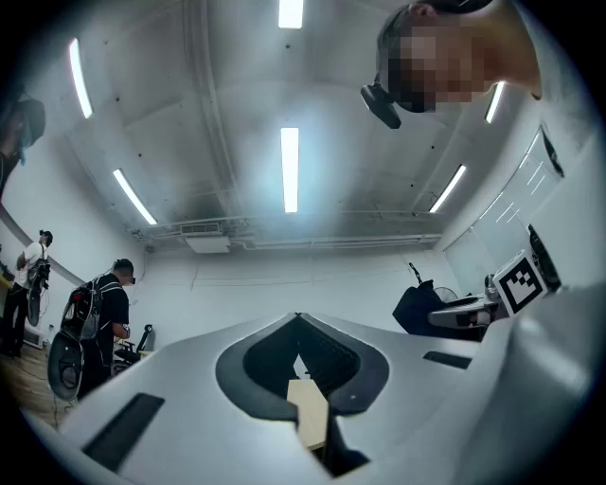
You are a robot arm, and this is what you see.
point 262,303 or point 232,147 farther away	Point 262,303
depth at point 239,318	2.33 m
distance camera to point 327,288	2.75 m
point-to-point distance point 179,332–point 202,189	2.83 m
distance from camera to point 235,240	2.64 m
